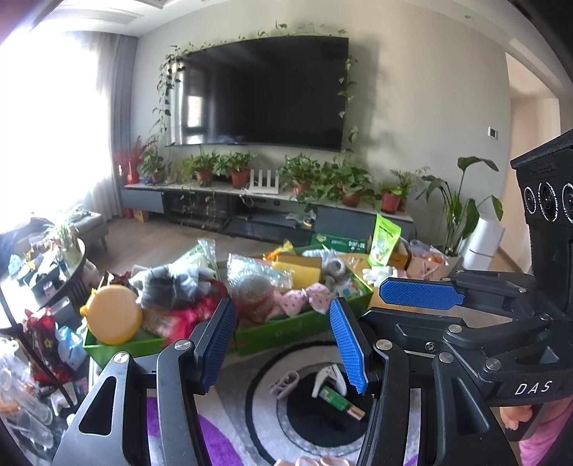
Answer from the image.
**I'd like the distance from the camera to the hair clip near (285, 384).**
28.1 cm

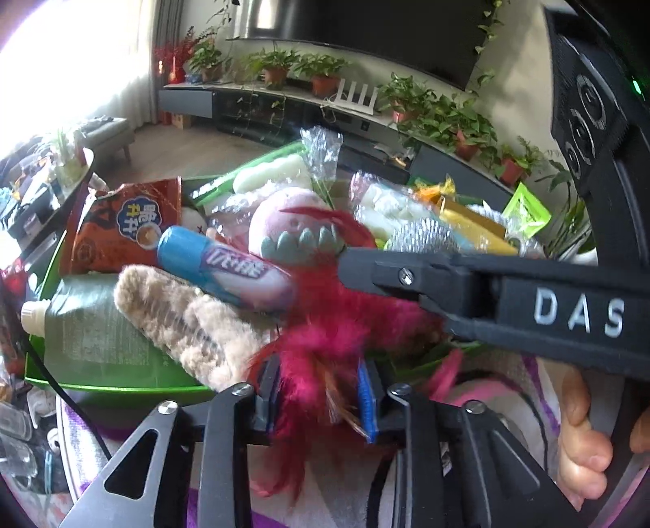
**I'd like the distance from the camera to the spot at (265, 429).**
6.6 cm

